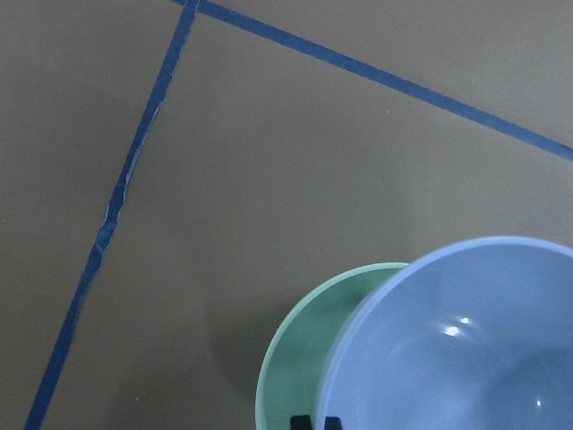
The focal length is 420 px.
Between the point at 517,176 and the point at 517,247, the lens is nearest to the point at 517,247.
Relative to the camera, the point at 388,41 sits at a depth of 0.299 m.
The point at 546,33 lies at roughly 0.315 m from the camera.
